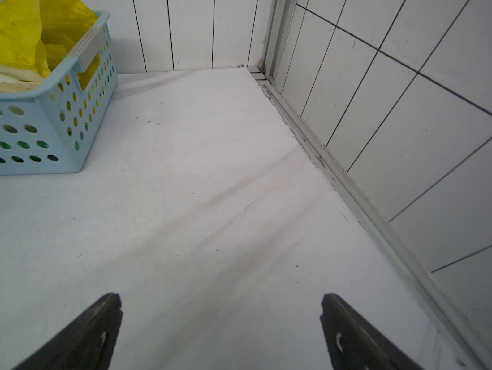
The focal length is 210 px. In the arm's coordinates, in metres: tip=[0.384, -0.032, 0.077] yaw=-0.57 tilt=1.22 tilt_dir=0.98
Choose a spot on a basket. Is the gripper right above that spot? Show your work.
Basket: at (30, 132)
Where the gripper would land: (217, 334)
Gap right in the picture ≈ -0.159 m
Gap up in the picture ≈ 0.117 m
Picture right, in the arm's axes = (cos(yaw), sin(yaw)) = (cos(-0.57), sin(-0.57)) = (0.842, -0.540)
Picture up, in the arm's axes = (-sin(yaw), cos(yaw)) = (0.540, 0.842)
Move = gap right × picture right + gap up × picture up = -0.159 × (0.842, -0.540) + 0.117 × (0.540, 0.842) = (-0.071, 0.184) m
Target = tip + move = (0.384, -0.032) + (-0.071, 0.184) = (0.313, 0.152) m
Length of the move = √((-0.071)² + 0.184²) = 0.197 m
Lined up (within 0.02 m)? 0.197 ≥ 0.02, so no
